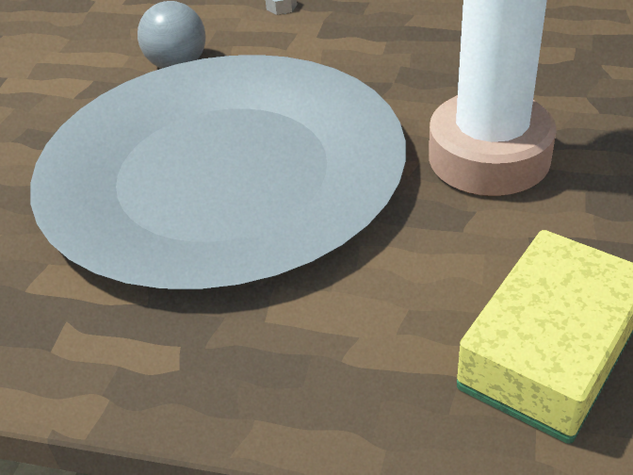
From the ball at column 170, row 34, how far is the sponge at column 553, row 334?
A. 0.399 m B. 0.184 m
A
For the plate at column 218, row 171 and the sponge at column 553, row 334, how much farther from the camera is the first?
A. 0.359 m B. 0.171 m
B
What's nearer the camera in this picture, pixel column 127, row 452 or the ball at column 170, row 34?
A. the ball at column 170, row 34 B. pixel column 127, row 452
B
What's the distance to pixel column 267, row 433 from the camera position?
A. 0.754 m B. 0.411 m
B
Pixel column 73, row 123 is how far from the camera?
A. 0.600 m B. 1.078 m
A
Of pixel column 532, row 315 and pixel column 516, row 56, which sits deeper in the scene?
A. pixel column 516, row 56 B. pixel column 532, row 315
A
